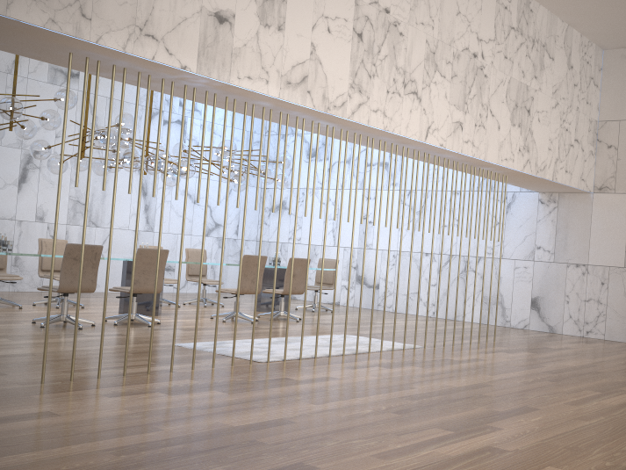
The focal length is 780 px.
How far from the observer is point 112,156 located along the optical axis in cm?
1046

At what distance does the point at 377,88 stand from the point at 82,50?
340 centimetres

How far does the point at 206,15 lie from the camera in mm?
6488

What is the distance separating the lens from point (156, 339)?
8.81m

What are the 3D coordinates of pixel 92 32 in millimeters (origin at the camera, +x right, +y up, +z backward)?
(-1581, 1452, -5686)

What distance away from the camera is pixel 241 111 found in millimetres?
8056

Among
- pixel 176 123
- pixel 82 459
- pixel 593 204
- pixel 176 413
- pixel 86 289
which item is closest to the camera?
pixel 82 459

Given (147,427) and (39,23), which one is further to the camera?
(39,23)

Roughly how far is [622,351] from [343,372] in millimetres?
5777

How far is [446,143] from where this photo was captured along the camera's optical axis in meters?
9.48

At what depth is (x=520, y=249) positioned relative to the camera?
1410 centimetres

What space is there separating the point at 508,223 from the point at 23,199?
8.73 metres

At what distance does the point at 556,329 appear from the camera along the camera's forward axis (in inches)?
533

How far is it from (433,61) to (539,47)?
3.00 meters

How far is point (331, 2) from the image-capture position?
7693 millimetres

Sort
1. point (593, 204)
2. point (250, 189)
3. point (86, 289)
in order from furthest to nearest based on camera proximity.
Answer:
point (250, 189)
point (593, 204)
point (86, 289)

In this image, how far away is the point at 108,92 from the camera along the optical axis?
15187mm

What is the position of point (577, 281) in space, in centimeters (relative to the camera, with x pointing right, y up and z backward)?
(461, -81, -1336)

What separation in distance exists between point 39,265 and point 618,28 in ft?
31.7

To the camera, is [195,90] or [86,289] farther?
[86,289]

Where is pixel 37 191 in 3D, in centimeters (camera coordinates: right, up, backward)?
(-491, 78, -1417)

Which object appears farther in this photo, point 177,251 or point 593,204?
point 177,251

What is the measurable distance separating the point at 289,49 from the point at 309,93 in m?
0.48
